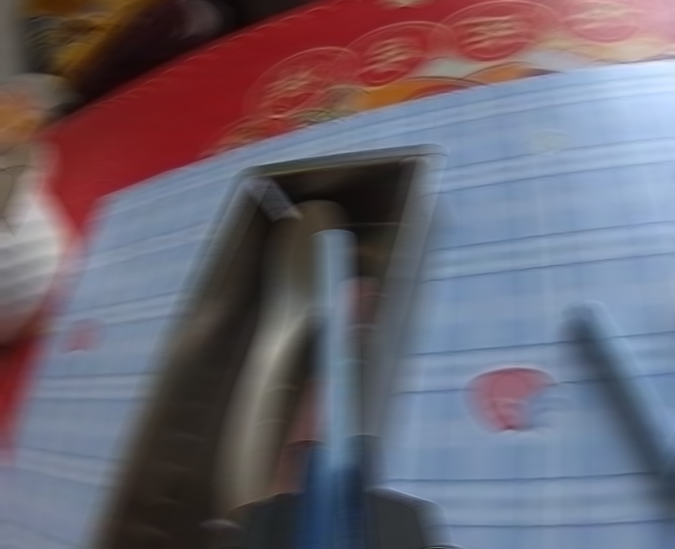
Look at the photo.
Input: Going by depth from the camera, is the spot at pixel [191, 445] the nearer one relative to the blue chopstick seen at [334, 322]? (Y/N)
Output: N
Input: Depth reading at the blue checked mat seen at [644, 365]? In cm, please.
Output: 16.2 centimeters
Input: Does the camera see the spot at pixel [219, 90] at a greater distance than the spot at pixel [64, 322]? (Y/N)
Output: Y
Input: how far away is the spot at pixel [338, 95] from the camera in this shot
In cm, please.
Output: 34.0 centimeters
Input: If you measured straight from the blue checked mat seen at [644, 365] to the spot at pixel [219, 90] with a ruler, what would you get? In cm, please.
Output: 38.6 centimeters
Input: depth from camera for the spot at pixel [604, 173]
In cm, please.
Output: 21.5 centimeters
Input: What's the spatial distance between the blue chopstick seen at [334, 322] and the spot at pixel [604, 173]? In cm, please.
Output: 15.1 centimeters
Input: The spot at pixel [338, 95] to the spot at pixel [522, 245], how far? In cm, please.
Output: 18.2 centimeters
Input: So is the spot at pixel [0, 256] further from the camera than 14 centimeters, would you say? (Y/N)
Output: Y
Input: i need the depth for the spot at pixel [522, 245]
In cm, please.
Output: 21.3 centimeters
